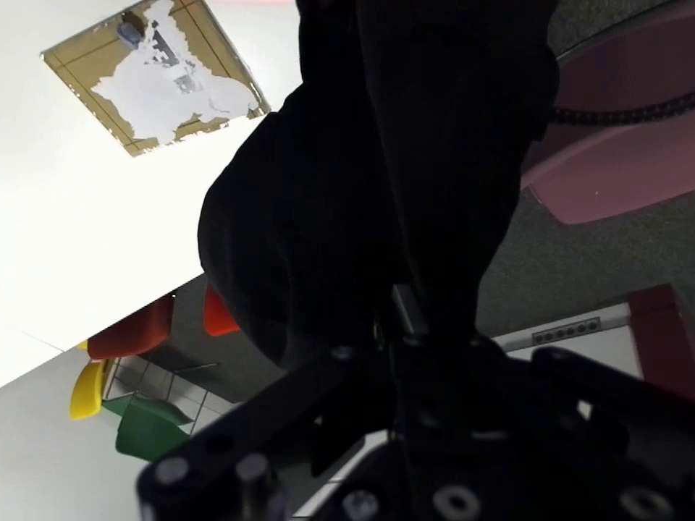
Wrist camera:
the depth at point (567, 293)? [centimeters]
221.4 centimeters
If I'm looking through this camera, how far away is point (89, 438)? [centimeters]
295.9 centimeters
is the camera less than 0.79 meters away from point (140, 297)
no
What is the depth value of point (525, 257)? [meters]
2.063 meters
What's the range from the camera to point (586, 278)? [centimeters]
211.7 centimeters
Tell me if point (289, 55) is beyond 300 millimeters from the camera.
yes
